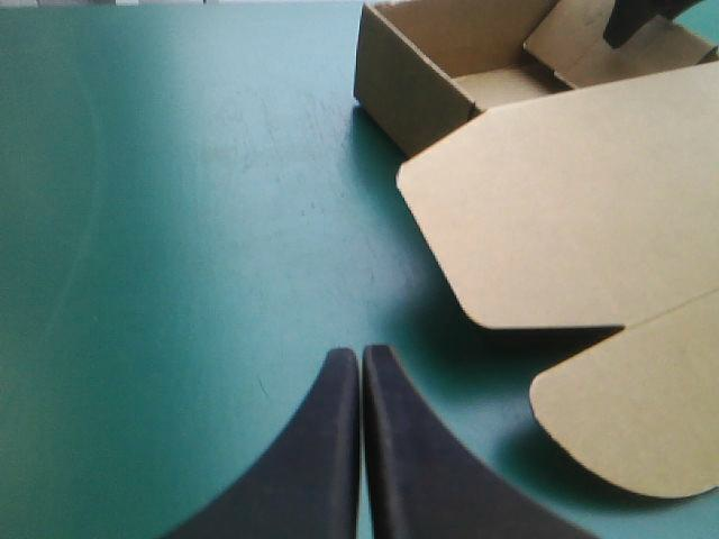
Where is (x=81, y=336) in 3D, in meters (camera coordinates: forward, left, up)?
(0.356, 0.174, -0.060)

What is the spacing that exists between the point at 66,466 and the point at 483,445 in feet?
0.75

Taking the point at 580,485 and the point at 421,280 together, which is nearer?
the point at 580,485

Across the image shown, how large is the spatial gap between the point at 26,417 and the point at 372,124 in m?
0.39

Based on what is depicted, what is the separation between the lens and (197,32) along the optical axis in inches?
27.00

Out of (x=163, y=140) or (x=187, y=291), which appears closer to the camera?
(x=187, y=291)

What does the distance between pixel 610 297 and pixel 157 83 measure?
1.598 feet

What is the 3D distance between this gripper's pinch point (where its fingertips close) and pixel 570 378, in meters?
0.22

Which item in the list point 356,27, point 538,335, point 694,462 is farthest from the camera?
point 356,27

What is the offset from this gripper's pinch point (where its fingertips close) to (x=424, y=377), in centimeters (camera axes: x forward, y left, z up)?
(23.3, -4.2, -5.5)

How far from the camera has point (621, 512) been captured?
0.30 metres

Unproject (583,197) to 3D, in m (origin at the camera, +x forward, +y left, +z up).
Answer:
(0.352, -0.144, 0.028)

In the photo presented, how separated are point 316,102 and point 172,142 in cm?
15.7

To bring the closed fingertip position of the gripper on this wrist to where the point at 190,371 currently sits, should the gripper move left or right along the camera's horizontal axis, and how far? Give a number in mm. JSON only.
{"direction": "left", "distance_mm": 103}

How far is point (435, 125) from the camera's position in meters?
0.47

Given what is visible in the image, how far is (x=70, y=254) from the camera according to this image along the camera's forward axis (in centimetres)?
40.6

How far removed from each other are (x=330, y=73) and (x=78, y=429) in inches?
18.11

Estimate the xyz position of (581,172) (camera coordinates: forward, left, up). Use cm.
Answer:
(36.2, -14.6, 4.5)

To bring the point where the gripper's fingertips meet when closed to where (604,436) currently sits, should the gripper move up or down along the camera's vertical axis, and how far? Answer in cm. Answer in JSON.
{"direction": "down", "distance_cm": 6.9}

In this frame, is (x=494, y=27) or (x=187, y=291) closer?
(x=187, y=291)

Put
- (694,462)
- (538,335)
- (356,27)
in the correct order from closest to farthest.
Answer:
(694,462)
(538,335)
(356,27)

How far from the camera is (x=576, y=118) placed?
0.39 m

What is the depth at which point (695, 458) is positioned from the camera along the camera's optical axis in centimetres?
28.4

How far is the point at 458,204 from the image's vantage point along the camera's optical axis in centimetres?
35.6

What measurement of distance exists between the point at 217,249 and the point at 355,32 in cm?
42.6

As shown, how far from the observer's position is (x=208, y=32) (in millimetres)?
688

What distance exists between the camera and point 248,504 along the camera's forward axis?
0.214 feet
